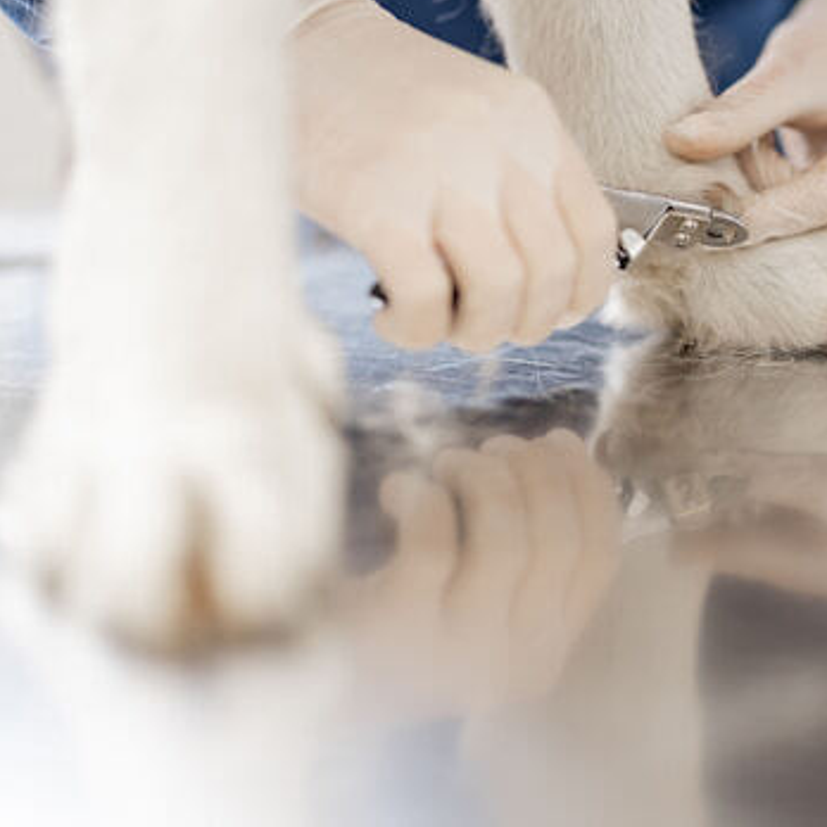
How far does the camera sit from the metal nail clipper located at column 657, row 229?
(1) 1.451 meters (2) 2.527 meters (3) 4.400 meters (4) 0.834 meters

(4)

